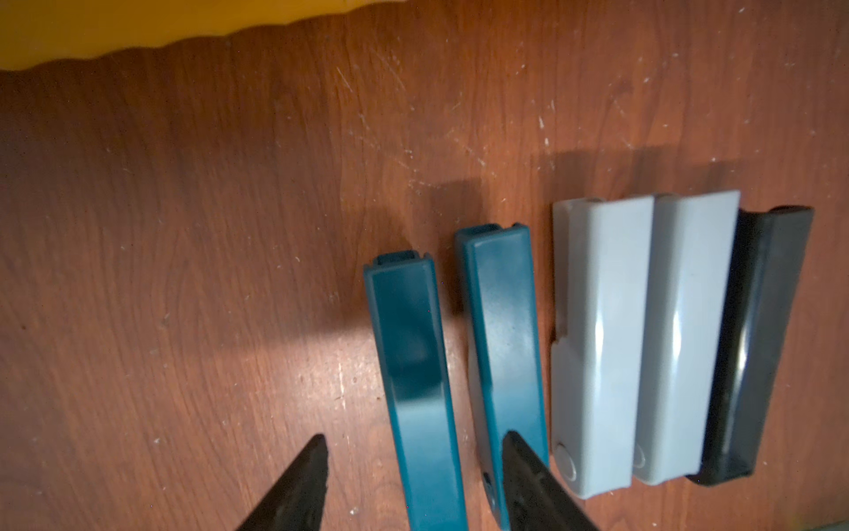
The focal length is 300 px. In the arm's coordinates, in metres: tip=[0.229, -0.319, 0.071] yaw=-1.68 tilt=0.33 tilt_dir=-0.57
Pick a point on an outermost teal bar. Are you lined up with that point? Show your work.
Outermost teal bar: at (408, 367)
Spot straight below the gripper: (411, 390)
Offset right in the picture ≈ -0.001 m
Offset up in the picture ≈ 0.009 m
Picture right, in the arm's axes = (cos(yaw), sin(yaw)) = (cos(-1.68), sin(-1.68)) = (-0.109, -0.994)
Picture up, in the arm's axes = (-sin(yaw), cos(yaw)) = (0.994, -0.109)
Move = offset right · picture right + offset up · picture up = -0.001 · (-0.109, -0.994) + 0.009 · (0.994, -0.109) = (0.009, 0.000) m
Target = tip + move = (0.229, -0.319) + (0.009, 0.000) = (0.238, -0.319) m
Length of the move = √(0.009² + 0.000²) = 0.009 m
Lined up (within 0.02 m)? 0.009 < 0.02, so yes
